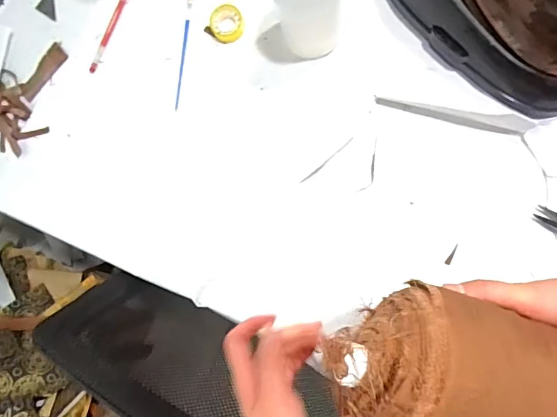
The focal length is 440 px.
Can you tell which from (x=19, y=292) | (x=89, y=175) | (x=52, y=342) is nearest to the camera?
(x=52, y=342)

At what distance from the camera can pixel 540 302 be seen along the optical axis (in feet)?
1.06

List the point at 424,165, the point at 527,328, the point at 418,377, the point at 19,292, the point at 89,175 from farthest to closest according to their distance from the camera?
1. the point at 19,292
2. the point at 89,175
3. the point at 424,165
4. the point at 527,328
5. the point at 418,377

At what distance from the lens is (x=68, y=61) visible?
650mm

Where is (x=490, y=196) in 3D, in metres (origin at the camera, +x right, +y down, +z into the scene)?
(0.257, -0.015, 0.531)

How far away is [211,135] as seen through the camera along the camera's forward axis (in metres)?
0.60

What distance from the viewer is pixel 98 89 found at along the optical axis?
638 mm

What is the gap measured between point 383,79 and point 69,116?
17.38 inches

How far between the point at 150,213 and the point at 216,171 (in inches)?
4.30

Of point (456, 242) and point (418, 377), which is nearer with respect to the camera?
point (418, 377)

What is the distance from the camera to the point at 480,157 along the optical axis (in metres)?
0.54

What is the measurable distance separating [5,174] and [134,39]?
270mm

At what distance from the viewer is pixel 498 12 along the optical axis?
47.6 centimetres

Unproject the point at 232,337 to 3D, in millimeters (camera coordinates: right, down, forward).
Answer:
(-41, 114, 388)

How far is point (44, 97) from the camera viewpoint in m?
0.65

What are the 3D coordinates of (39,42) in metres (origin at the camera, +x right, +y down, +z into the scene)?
(-0.348, -0.242, 0.660)

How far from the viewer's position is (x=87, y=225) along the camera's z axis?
60.6cm

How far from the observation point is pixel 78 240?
1.987 feet

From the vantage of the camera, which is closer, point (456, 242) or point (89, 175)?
point (456, 242)

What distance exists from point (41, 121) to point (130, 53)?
16.2cm

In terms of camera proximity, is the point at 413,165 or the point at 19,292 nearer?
the point at 413,165

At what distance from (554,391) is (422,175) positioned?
0.32 metres

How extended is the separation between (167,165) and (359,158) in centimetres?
25.9
